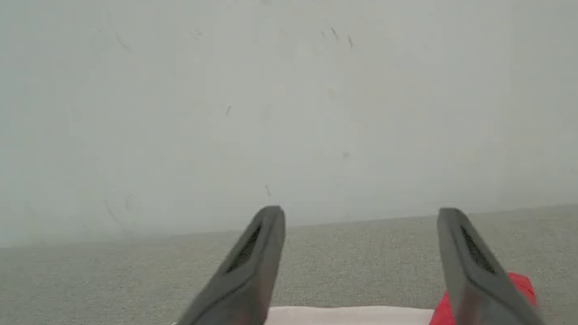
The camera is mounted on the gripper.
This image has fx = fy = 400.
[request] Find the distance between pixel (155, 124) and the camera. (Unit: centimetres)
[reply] The camera is 61 centimetres from pixel (155, 124).
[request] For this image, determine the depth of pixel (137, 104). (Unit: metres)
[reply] 0.60 metres, roughly.
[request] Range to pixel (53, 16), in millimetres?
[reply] Looks like 572 millimetres.
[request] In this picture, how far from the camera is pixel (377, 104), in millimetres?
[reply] It's about 525 millimetres away.
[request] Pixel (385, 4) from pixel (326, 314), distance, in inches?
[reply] It's about 14 inches.
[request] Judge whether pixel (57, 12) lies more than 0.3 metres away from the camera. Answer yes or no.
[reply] Yes.
